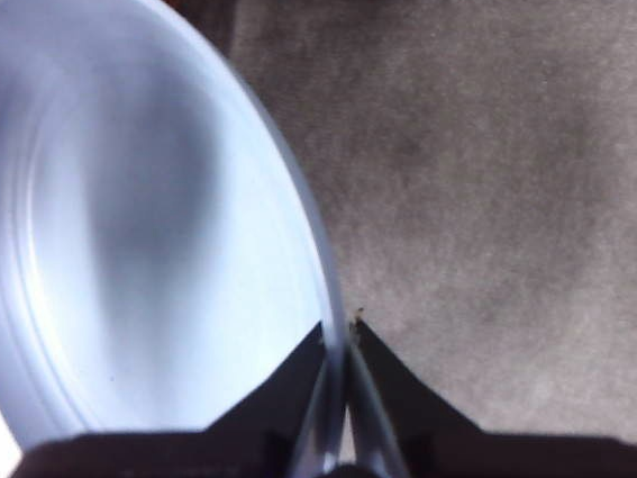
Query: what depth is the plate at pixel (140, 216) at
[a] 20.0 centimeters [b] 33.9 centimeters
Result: a
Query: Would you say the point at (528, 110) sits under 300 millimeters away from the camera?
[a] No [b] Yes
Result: b
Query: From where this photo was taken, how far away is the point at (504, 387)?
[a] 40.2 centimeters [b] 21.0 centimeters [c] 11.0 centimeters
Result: b
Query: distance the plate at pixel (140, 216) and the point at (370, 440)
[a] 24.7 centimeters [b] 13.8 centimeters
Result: b
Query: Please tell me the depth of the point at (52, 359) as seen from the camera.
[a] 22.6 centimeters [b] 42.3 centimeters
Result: a
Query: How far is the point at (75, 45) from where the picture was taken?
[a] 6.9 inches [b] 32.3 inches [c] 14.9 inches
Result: a
